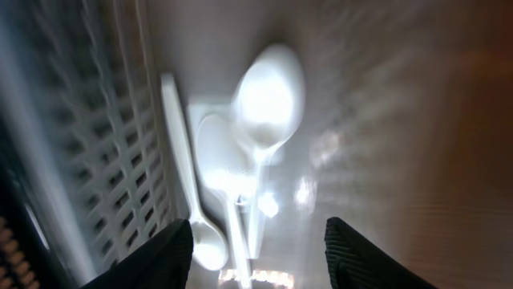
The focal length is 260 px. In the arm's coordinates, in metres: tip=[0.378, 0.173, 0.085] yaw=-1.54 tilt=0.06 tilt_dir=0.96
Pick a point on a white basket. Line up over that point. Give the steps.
White basket: at (104, 160)
Going straight down, the gripper lands at: (260, 149)
Offset right in the image ≈ -0.072 m
Offset up in the image ≈ 0.014 m, after correcting for the viewing angle (in raw pixels, the point is below the landing spot)
Image right, in the arm's axes = (cos(yaw), sin(yaw)) = (cos(-1.54), sin(-1.54)) = (0.031, -1.000)
Image up, in the arm's axes = (-sin(yaw), cos(yaw)) = (1.000, 0.031)
Move = offset right × image right + offset up × image up = -0.072 × (0.031, -1.000) + 0.014 × (1.000, 0.031) = (0.012, 0.072) m
New position = tip + move = (0.378, 0.173) + (0.012, 0.072) = (0.390, 0.245) m
Length of the move = √(0.012² + 0.072²) = 0.073 m
Lined up to begin with (within 0.02 m)? 0.073 ≥ 0.02, so no
